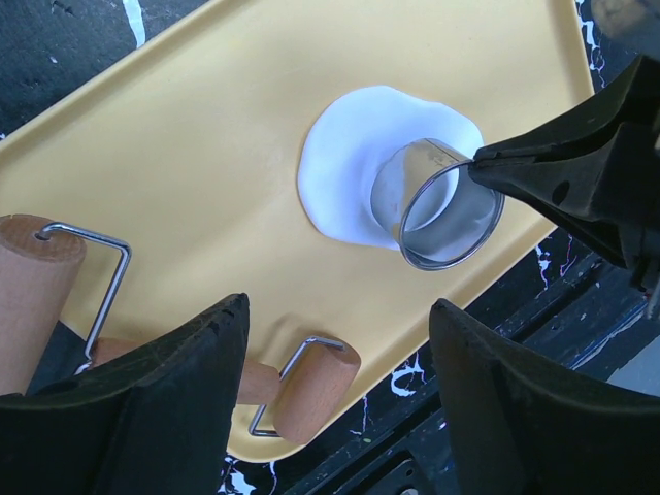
[request] If the arm is centered on the wooden roller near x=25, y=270 and needs to be centered on the rolling pin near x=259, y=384, does it move right or left in the camera view?
[reply] right
[request] When the wooden roller and the rolling pin are slid together sideways, which edge of the rolling pin makes contact, left or right?
[reply] left
[request] Moving at the same steady speed straight from the camera, which could the gripper reach last, the rolling pin or the wooden roller?
[reply] the rolling pin
[request] If the gripper traveled in a straight line from the camera to each object, which trip would be longer, the rolling pin or the wooden roller?
[reply] the rolling pin
